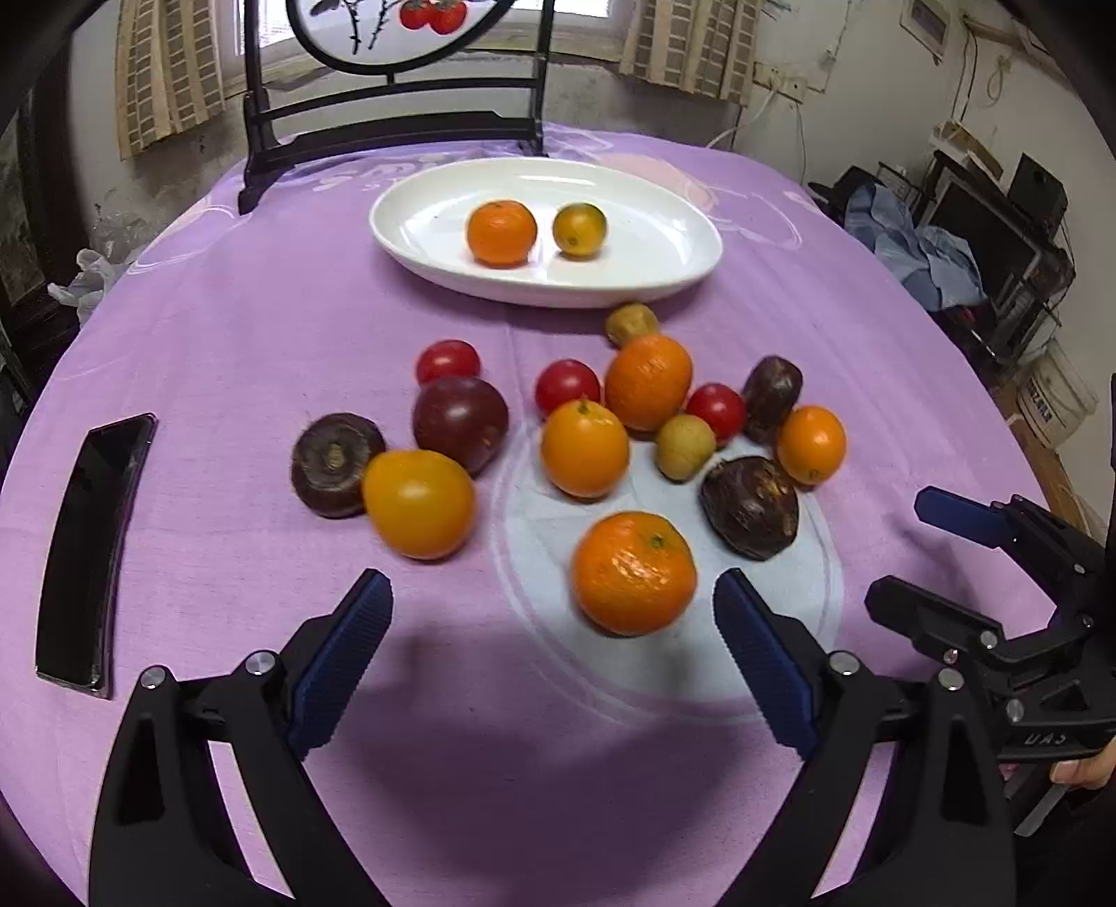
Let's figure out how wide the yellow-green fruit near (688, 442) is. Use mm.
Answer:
23 mm
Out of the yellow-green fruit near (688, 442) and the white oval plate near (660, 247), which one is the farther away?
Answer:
The white oval plate
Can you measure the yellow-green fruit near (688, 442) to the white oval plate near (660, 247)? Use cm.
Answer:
20.9 cm
